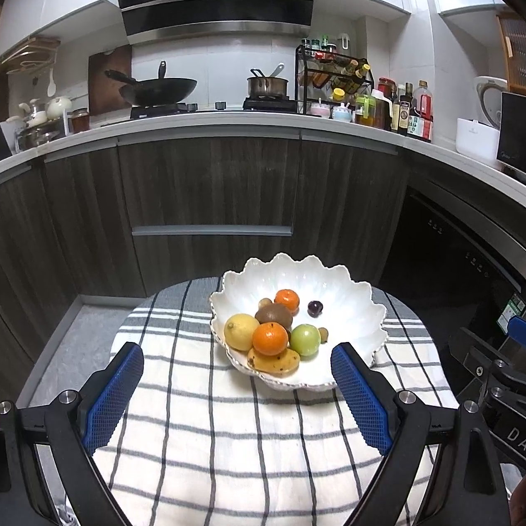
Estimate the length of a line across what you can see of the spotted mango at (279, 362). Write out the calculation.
True span ≈ 7.3 cm
Edge pixels: (247, 361), (299, 363)
Span in pixels = √((299 - 247)² + (363 - 361)²) = 52 px
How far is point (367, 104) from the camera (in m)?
0.696
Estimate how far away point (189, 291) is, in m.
0.520
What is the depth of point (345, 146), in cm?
69.5
